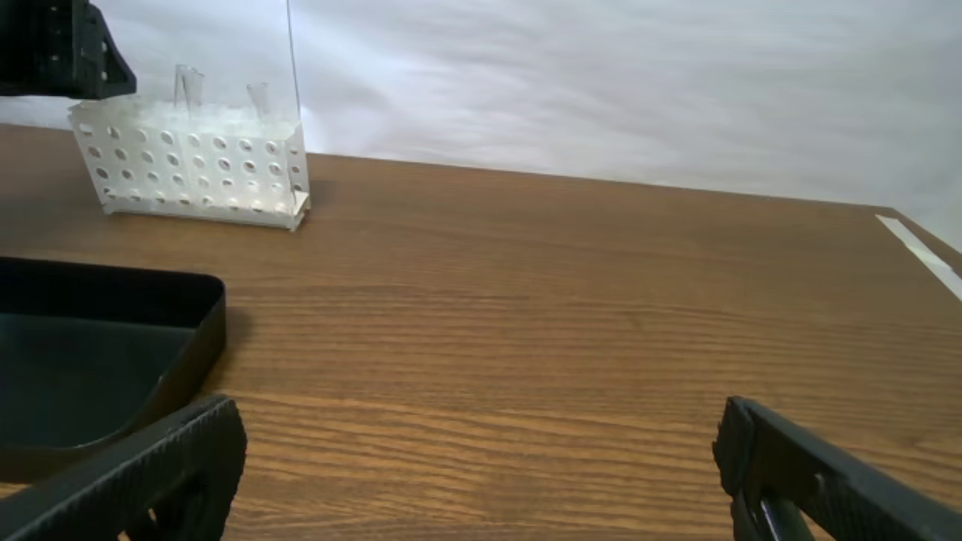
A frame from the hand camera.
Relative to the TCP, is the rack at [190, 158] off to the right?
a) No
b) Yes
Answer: a)
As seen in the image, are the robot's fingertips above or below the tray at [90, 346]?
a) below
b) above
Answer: a)
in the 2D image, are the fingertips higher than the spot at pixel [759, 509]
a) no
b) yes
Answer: b)
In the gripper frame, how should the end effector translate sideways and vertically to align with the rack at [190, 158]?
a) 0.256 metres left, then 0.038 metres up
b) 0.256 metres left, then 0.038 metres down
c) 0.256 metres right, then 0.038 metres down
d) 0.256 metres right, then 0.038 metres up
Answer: b)
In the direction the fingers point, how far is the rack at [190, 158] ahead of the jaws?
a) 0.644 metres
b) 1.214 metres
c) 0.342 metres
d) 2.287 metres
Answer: c)
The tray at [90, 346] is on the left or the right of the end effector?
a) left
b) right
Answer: a)
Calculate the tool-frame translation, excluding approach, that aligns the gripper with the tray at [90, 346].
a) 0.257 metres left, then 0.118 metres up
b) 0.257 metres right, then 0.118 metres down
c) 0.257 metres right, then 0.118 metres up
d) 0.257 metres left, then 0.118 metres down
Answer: d)
